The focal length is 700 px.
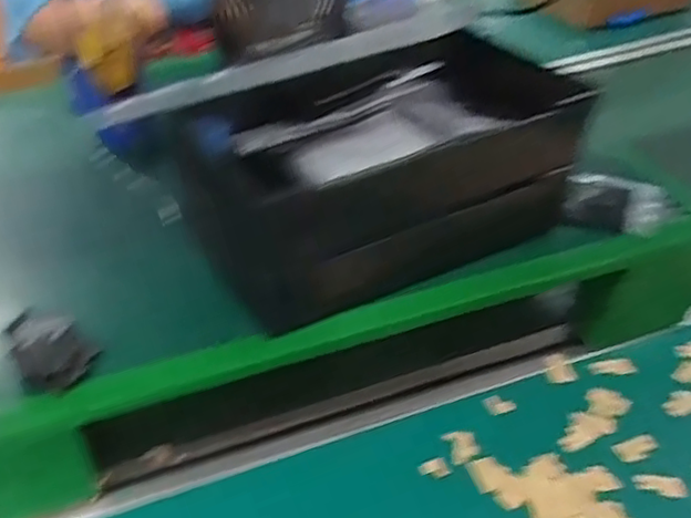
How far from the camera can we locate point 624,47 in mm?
1295

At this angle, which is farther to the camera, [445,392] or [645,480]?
[445,392]

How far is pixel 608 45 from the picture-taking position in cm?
130.9

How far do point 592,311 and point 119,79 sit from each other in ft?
1.564

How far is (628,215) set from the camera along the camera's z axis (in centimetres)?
59.4

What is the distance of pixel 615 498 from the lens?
505 mm

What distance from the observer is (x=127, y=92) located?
2.272 ft

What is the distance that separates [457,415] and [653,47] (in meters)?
0.946

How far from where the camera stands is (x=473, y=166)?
551mm

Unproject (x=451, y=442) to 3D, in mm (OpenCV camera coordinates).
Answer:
(79, 142, 537)

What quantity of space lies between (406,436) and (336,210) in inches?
7.42

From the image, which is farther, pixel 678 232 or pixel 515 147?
pixel 678 232

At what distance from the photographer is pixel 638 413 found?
0.570 metres

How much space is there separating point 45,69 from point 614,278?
900 millimetres

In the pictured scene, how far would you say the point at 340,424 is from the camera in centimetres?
56.1

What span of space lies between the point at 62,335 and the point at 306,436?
214 mm

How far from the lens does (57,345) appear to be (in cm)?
42.2

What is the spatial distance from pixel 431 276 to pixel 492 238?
0.178 ft

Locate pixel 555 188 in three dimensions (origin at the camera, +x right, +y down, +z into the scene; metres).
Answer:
(0.142, -0.045, 0.533)

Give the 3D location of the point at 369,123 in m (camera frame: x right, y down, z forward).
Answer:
(0.013, -0.096, 0.539)
